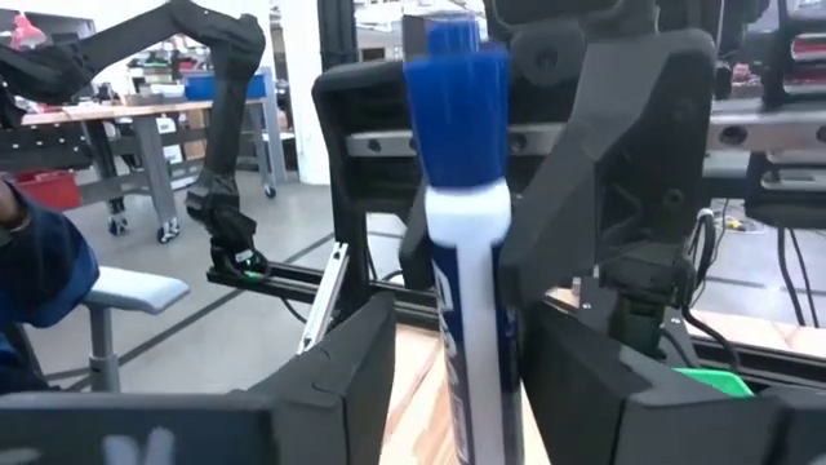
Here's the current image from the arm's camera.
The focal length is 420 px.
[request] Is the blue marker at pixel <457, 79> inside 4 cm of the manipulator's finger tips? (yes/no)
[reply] no
